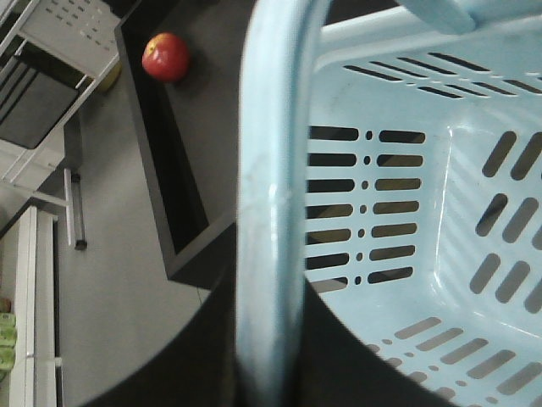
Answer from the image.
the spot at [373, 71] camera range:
9.0 in.
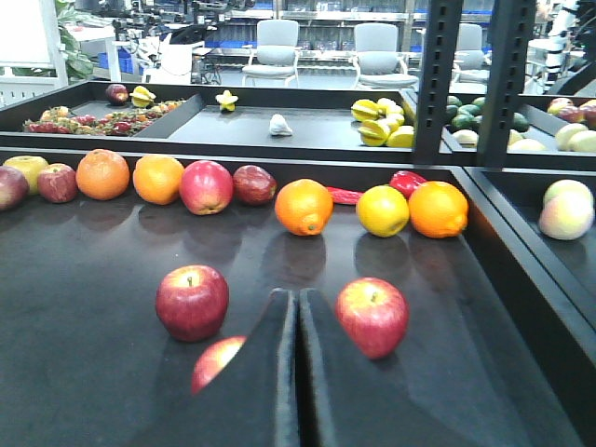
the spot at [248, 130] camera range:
54.4 in.
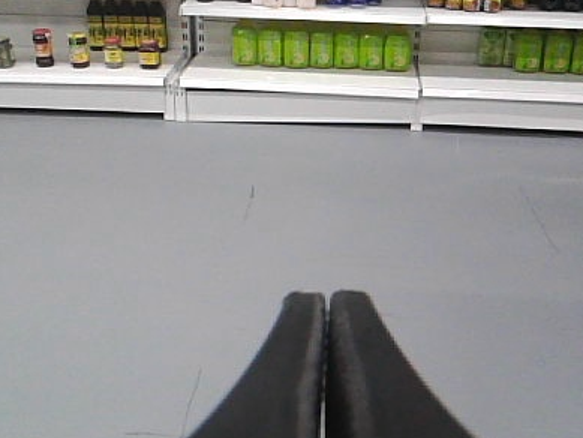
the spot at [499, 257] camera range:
77.3 in.
